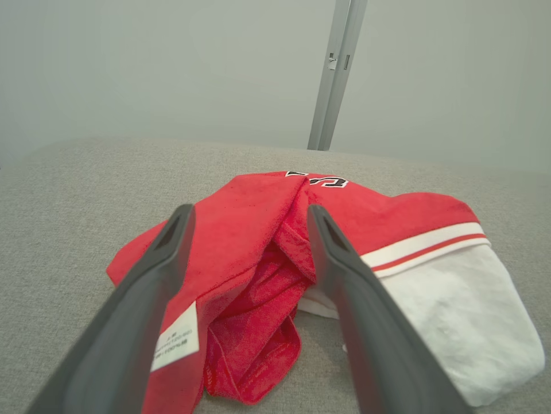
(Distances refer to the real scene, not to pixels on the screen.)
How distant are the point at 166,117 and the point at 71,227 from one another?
1.752ft

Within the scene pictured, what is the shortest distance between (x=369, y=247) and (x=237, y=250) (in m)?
0.09

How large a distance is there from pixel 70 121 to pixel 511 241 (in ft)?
2.97

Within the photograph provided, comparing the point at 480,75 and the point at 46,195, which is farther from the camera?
the point at 480,75

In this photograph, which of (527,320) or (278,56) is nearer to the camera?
(527,320)

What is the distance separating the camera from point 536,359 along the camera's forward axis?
6.38 inches

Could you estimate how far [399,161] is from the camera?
0.47 meters

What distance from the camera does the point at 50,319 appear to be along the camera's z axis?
0.576 ft

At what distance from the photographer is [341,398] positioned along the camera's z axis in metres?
0.18

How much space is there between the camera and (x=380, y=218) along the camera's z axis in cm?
20.8

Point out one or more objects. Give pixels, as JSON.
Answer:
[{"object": "white label", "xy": [174, 344]}]

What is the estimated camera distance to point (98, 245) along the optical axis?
0.759ft

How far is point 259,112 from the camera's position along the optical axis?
0.73 metres

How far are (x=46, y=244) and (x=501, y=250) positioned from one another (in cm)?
44.8

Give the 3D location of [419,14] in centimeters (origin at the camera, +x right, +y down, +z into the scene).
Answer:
(32.6, -43.5, 63.9)

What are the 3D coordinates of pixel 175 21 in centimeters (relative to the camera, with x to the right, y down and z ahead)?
(-21.5, -40.7, 57.1)

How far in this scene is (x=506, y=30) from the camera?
2.230ft

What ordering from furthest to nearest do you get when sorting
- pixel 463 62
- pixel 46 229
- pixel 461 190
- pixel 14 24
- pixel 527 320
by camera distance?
1. pixel 463 62
2. pixel 14 24
3. pixel 461 190
4. pixel 46 229
5. pixel 527 320
